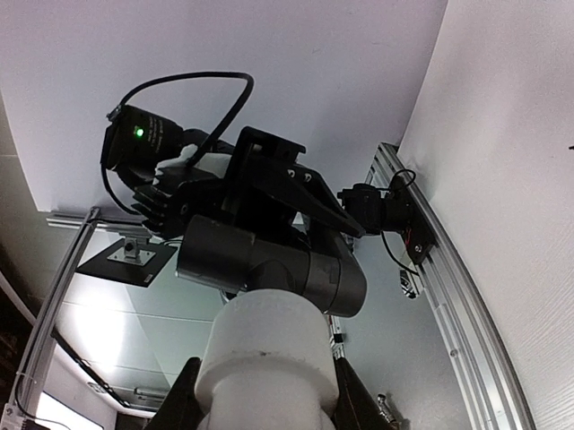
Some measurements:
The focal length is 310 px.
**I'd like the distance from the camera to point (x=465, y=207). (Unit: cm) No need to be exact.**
42 centimeters

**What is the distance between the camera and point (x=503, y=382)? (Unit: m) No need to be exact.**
0.28 meters

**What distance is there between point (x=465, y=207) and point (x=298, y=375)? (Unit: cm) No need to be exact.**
46 centimeters

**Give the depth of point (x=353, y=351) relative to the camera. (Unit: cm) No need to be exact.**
77 centimeters

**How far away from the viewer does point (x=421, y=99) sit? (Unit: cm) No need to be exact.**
56 centimeters

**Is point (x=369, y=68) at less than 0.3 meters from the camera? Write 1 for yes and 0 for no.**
0

